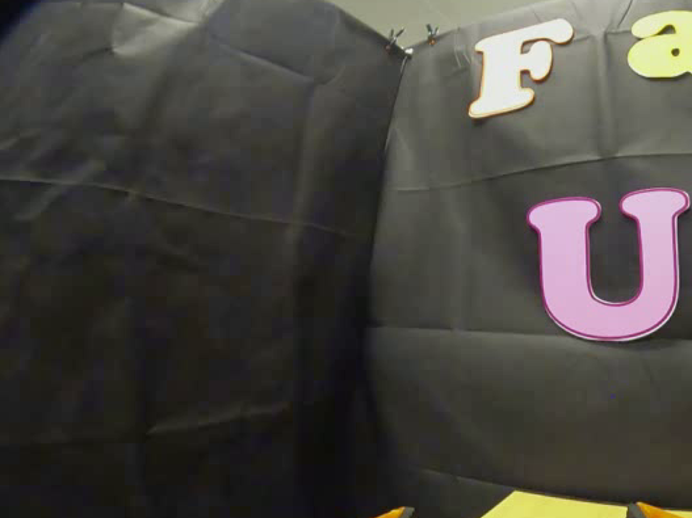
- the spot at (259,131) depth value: 80.6 centimetres
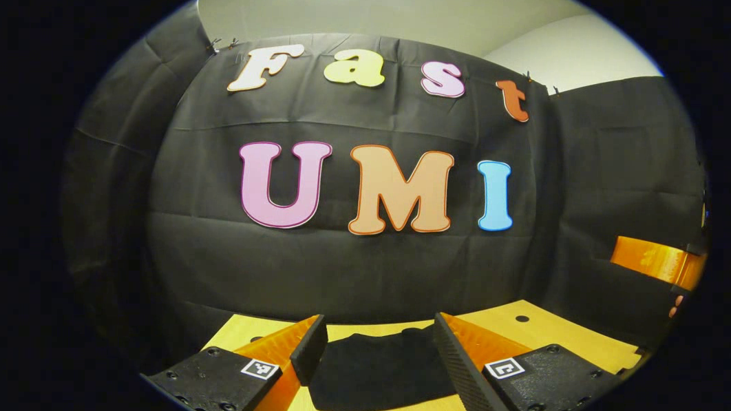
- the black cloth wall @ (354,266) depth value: 60.8 centimetres
